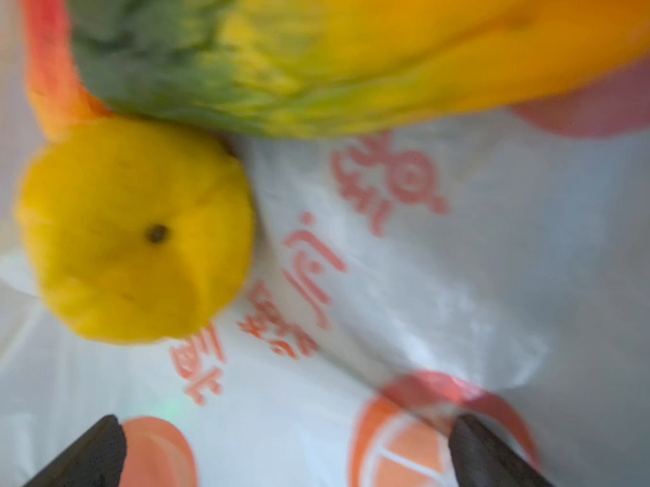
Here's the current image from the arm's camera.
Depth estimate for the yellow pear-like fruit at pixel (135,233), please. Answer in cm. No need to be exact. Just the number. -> 9
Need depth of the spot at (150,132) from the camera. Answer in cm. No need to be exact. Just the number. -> 9
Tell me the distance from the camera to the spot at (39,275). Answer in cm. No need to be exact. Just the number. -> 8
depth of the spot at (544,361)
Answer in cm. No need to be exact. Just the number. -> 8
